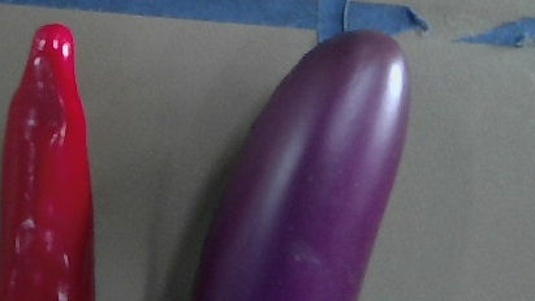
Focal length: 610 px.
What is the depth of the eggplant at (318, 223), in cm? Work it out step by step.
Real size ≈ 4.0 cm
Edge pixels: (223, 198), (374, 239)
Size in the image = √((374 − 223)² + (239 − 198)²) = 156 px
Depth = focal length × real size / size in the image = 610 × 4.0 / 156 = 15.6 cm
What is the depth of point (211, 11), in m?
0.18
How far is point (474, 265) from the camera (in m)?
0.18
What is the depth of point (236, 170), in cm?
15.9
